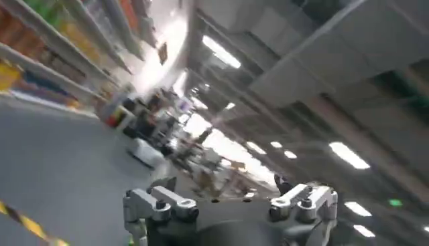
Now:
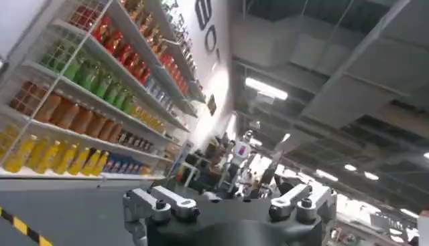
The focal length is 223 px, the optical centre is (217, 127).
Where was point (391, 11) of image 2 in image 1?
[345, 9]
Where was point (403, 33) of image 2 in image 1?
[347, 33]
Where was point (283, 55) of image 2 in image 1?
[246, 22]
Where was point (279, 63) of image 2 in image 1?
[240, 30]
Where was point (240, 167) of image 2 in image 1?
[178, 121]
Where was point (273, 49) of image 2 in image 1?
[238, 12]
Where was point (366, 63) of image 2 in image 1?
[313, 52]
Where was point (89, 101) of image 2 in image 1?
out of view
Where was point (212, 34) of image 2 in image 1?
out of view
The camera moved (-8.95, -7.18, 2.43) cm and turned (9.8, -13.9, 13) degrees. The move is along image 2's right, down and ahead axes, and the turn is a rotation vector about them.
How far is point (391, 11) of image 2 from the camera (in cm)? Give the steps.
Match in image 1: (345, 9)
Lens distortion: small
Corrected for the turn = (345, 9) rotated by (-9.8, 13.9, -13) degrees = (382, 6)
Shift in x = 382 - 391 = -9 px, too small to triangulate
Depth by eye ≈ 248.2 cm
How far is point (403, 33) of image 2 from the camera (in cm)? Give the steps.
Match in image 1: (347, 33)
Lens distortion: small
Corrected for the turn = (347, 33) rotated by (-9.8, 13.9, -13) degrees = (394, 28)
Shift in x = 394 - 403 = -9 px, too small to triangulate
Depth by eye ≈ 246.3 cm
